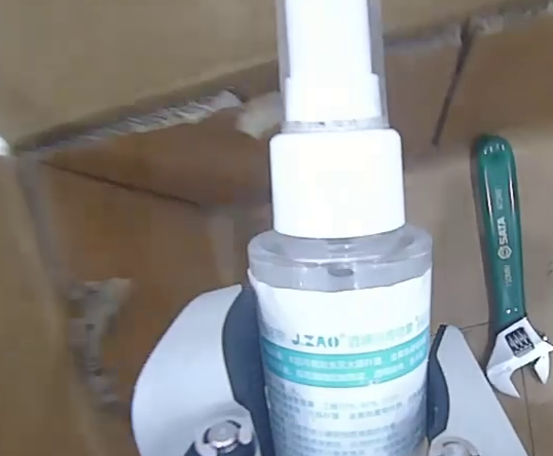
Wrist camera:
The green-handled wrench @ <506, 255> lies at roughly 27.3 centimetres from the camera.
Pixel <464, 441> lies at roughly 8.7 centimetres from the camera.
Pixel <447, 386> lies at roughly 10.2 centimetres from the camera.
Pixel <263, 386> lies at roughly 11.4 centimetres from the camera.
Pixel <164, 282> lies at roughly 26.3 centimetres from the camera.
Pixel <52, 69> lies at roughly 15.9 centimetres from the camera.
